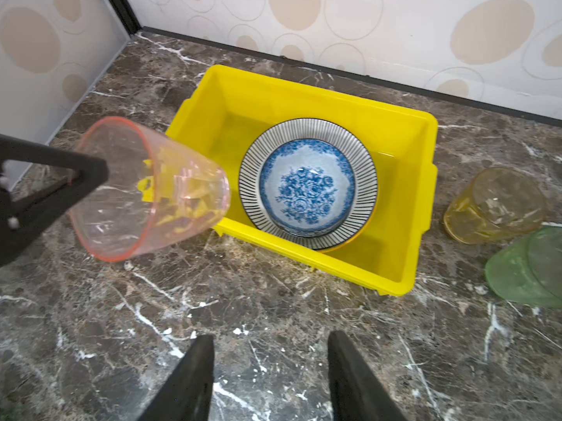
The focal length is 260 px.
the yellow plastic bin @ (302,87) lateral position vs fingertips:
2.1 inches right.
the striped-rim plate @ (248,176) lateral displacement relative to the gripper:
1.2 inches left.
fingertip advance needed to reach the striped-rim plate:
12.3 inches.
lateral move to align with the blue-floral bowl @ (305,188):
2.1 inches right.
vertical aim offset for the yellow plastic bin, gripper frame:
1.8 inches up.
